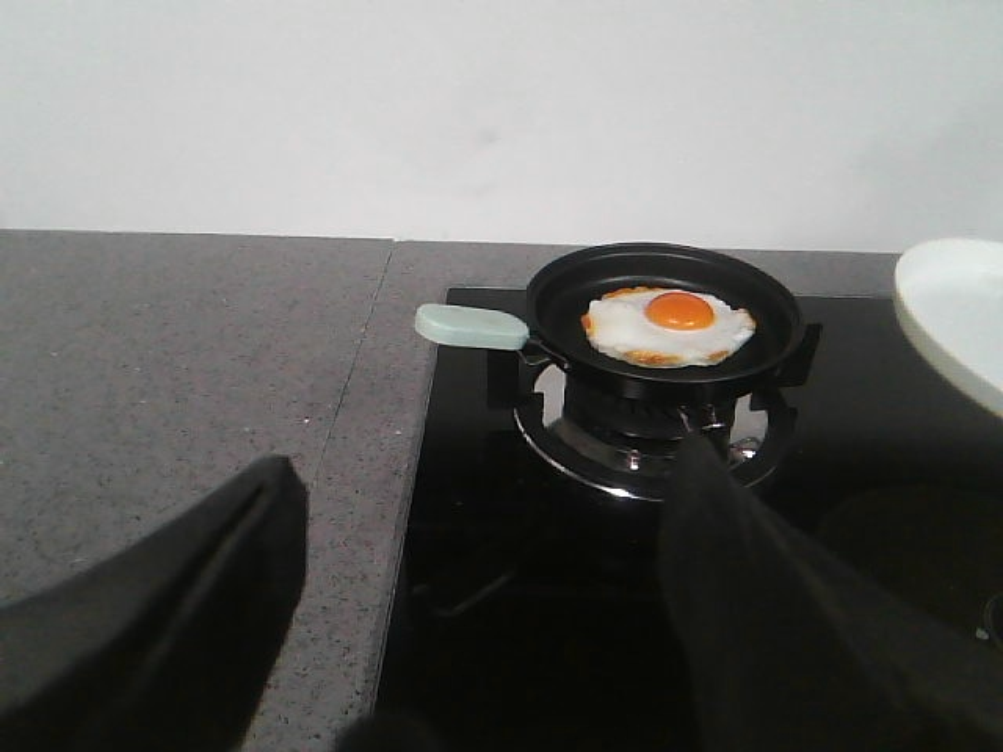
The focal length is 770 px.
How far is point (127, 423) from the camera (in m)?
0.507
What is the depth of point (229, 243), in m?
0.734
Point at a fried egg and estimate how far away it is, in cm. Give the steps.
Pixel: (668, 325)
Edge pixels: (583, 327), (754, 327)
Span in the image = 754 - 583 = 171 px
Physical span ≈ 10.4 cm
Distance = focal length × physical span / span in the image = 770 × 10.4 / 171 = 46.8 cm
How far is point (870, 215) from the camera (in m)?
0.718
